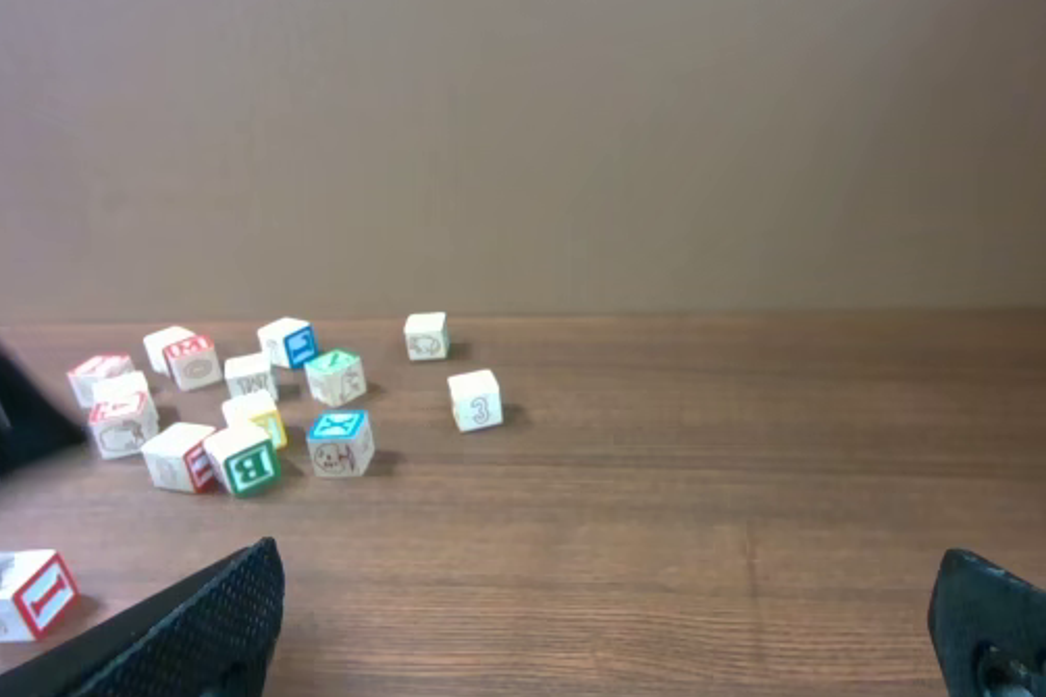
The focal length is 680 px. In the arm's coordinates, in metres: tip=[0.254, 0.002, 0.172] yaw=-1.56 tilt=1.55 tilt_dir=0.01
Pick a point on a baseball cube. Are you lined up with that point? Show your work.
Baseball cube: at (11, 602)
Going straight down, the gripper lands: below the image
Gap right in the image ≈ -0.268 m
Gap up in the image ≈ 0.145 m
Image right, in the arm's axes = (cos(yaw), sin(yaw)) = (cos(-1.56), sin(-1.56)) = (0.011, -1.000)
Image up, in the arm's axes = (-sin(yaw), cos(yaw)) = (1.000, 0.011)
Move = gap right × image right + gap up × image up = -0.268 × (0.011, -1.000) + 0.145 × (1.000, 0.011) = (0.142, 0.270) m
Goal = tip + move = (0.254, 0.002) + (0.142, 0.270) = (0.396, 0.272) m
Distance to move = √(0.142² + 0.270²) = 0.305 m
Lined up (within 0.02 m)? 0.305 ≥ 0.02, so no
